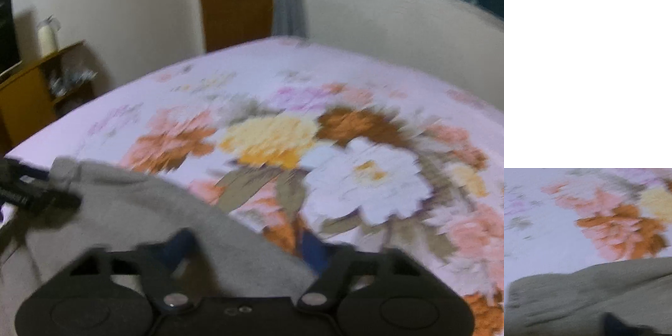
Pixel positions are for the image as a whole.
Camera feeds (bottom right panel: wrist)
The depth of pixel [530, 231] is 19 cm.
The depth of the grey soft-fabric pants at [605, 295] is 15 cm.
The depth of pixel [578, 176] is 31 cm.
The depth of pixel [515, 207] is 21 cm.
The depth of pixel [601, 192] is 28 cm.
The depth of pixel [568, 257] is 18 cm.
